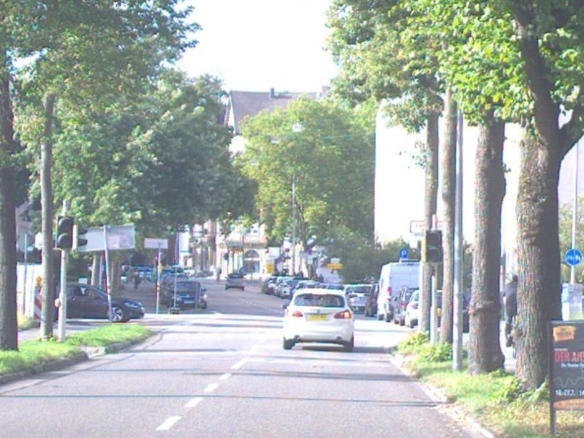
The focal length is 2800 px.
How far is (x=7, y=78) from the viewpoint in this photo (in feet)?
167

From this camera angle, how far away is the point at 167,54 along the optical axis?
54304 millimetres

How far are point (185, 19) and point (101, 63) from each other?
6.25 metres

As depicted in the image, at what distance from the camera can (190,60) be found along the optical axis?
5409 cm

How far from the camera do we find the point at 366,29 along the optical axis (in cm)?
6697

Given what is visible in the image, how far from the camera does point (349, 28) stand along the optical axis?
66796 mm

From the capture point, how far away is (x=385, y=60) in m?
66.7

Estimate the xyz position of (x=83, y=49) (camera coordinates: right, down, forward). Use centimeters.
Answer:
(-378, -305, 5099)

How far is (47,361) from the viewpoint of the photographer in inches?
1954

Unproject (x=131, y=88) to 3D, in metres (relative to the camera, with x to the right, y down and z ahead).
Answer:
(-3.07, -2.48, 53.98)

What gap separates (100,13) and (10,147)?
10.2ft

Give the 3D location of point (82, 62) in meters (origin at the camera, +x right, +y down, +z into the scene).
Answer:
(-4.31, -3.20, 58.00)

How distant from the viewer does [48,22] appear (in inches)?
1973

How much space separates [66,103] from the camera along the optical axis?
172ft
